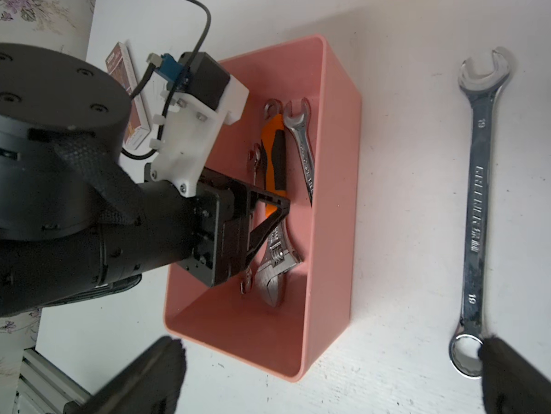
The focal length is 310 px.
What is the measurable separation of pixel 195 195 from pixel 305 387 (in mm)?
203

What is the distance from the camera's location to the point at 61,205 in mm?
162

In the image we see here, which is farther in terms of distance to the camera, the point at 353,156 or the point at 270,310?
the point at 270,310

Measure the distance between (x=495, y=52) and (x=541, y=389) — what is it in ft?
0.796

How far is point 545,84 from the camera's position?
0.643 ft

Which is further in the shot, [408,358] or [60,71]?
[408,358]

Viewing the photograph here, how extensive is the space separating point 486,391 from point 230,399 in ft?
1.073

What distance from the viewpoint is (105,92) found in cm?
15.5

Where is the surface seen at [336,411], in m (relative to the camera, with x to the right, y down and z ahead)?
(0.057, 0.168, 0.286)

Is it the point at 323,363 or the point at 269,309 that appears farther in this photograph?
the point at 269,309

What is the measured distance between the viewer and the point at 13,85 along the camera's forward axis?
0.447ft

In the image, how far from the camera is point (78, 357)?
0.572 meters

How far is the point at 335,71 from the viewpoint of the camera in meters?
0.234

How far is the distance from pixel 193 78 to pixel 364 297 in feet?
0.707

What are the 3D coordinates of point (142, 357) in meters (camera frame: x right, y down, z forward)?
(-0.037, 0.039, 0.099)

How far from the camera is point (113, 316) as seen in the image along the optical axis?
52.0cm

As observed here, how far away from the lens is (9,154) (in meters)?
0.141

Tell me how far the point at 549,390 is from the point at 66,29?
0.930 meters

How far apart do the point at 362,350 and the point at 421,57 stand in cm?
24.8

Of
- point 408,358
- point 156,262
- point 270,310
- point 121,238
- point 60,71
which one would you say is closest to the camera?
point 60,71

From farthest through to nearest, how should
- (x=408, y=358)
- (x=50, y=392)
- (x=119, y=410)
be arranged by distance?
(x=50, y=392) → (x=408, y=358) → (x=119, y=410)

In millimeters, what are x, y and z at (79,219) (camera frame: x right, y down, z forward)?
(-97, 5, 174)

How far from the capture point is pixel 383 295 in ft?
0.867
